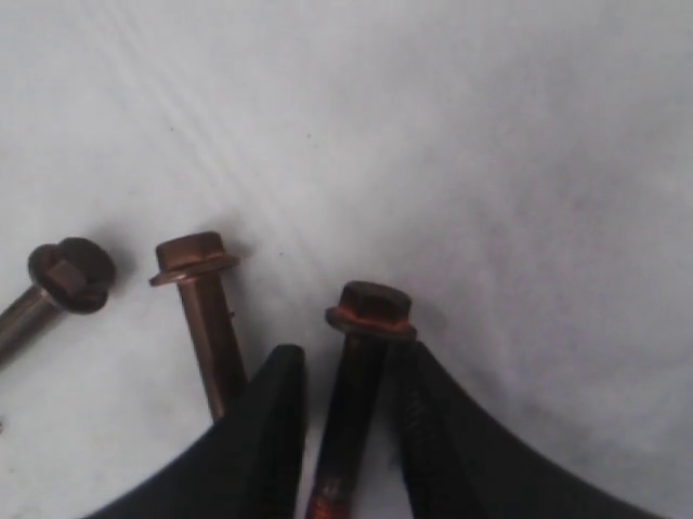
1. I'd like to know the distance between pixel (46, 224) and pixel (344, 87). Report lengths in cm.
8.8
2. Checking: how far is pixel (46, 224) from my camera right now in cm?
14.3
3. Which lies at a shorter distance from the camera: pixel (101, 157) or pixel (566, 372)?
pixel (566, 372)
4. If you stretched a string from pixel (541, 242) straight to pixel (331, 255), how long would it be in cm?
4.9
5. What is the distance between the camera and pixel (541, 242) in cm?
12.1
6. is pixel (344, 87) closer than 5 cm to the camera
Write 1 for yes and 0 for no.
0
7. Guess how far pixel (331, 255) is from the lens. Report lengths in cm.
12.9
